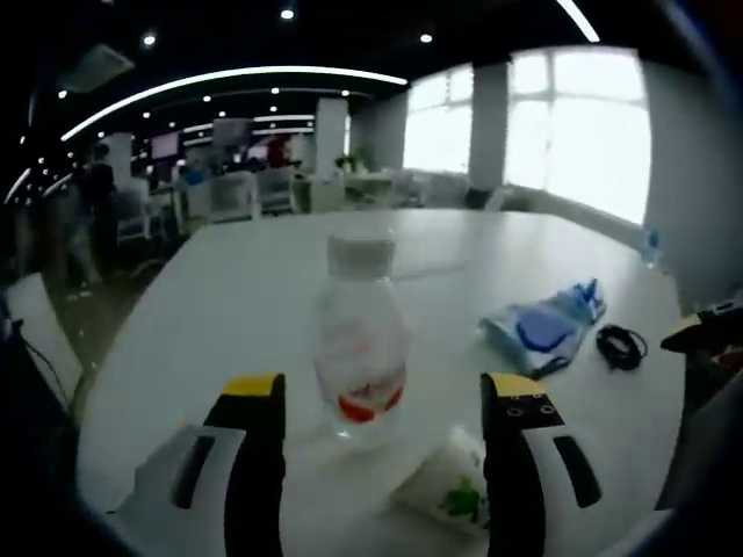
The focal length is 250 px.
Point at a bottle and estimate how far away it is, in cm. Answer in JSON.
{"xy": [362, 330], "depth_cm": 12.1}
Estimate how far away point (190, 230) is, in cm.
262.7
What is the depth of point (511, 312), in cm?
33.6
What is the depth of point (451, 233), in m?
0.786
